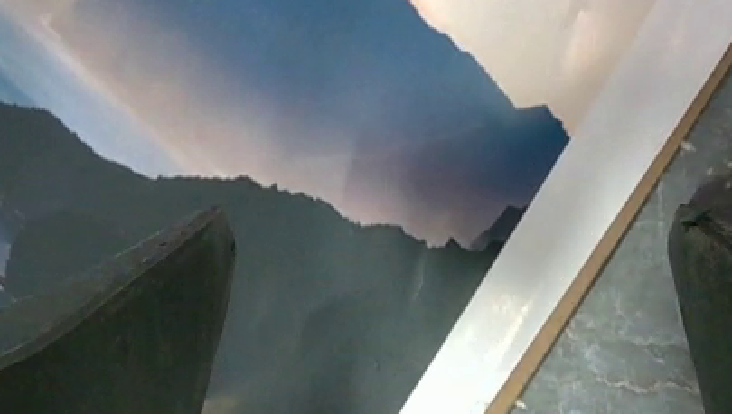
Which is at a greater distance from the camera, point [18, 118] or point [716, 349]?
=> point [18, 118]
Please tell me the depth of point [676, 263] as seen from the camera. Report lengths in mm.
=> 145
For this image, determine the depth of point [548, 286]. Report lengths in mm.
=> 165
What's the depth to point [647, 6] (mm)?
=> 141
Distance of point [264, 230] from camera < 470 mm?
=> yes
